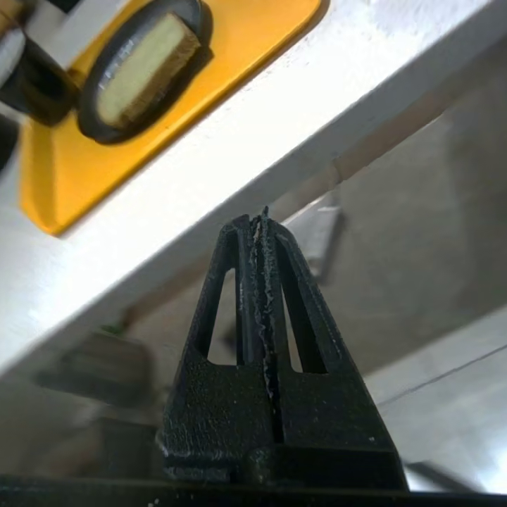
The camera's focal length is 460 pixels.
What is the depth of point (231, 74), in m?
0.41
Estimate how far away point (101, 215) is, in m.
0.49
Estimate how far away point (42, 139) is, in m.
0.62
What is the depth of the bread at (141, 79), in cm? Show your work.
Physical size ≈ 13.1 cm
Edge pixels: (104, 123), (186, 26)
Apparent size = sqrt((186 - 104)^2 + (123 - 26)^2) = 127 px
Distance from the camera = focal length * physical size / apparent size = 460 * 13.1 / 127 = 47.4 cm
